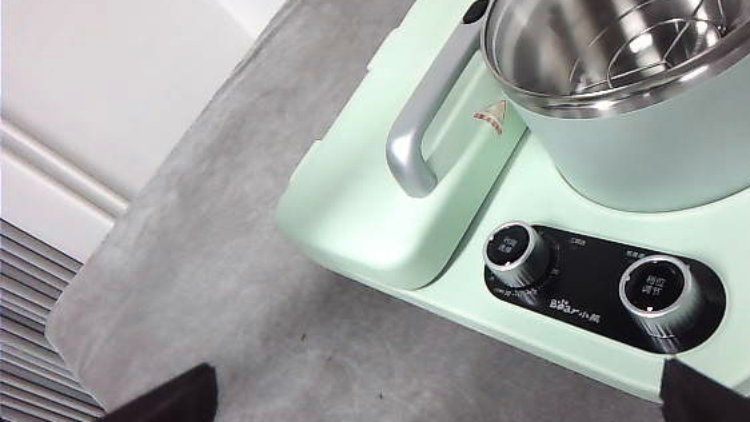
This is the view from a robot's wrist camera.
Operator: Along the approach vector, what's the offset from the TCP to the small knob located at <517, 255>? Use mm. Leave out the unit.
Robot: 193
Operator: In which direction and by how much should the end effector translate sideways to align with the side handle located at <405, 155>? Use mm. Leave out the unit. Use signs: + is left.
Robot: 20
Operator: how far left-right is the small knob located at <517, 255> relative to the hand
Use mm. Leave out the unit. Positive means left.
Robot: -42
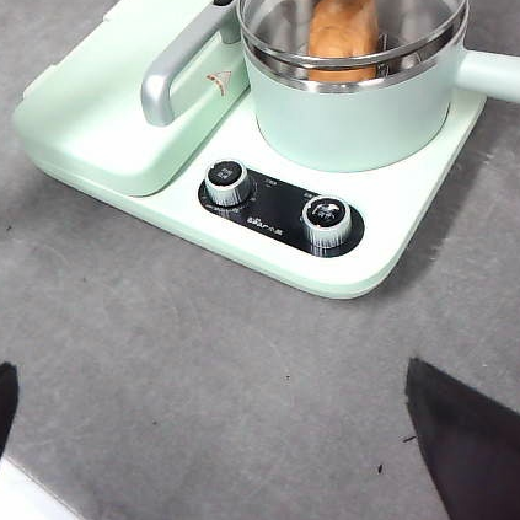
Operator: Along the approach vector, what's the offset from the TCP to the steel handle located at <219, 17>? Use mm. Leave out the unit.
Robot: 379
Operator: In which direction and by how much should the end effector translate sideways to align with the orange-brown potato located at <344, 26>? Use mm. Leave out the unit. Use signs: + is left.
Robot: -92
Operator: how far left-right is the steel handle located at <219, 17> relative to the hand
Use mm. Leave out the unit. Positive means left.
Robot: -6
